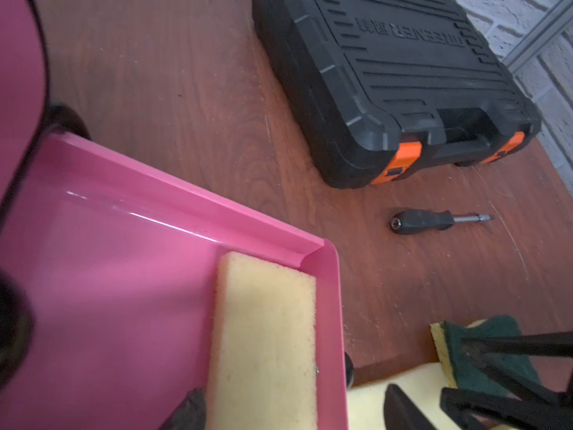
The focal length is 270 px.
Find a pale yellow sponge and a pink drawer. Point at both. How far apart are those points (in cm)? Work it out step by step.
Pale yellow sponge: at (265, 351), depth ≈ 16.9 cm
Pink drawer: at (178, 199), depth ≈ 16.4 cm
Difference across the image ≈ 10.3 cm
Depth difference = 16.9 − 16.4 = 0.5 cm
Straight-line distance = √(difference across the image² + depth difference²) = √(10.3² + 0.5²) = 10.3 cm
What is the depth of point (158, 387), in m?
0.156
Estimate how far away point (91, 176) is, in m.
0.148
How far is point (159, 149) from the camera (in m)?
0.247
